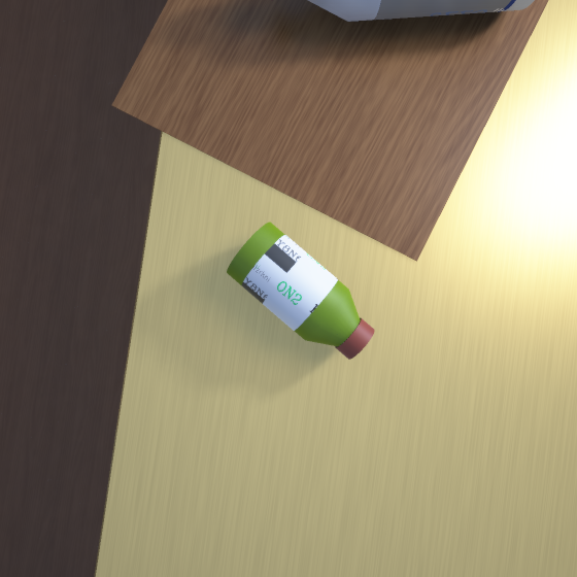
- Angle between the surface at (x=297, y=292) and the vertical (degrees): 85 degrees
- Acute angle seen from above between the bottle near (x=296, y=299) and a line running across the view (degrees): 41 degrees
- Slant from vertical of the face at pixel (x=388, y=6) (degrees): 3 degrees
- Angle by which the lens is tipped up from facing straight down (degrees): 2 degrees
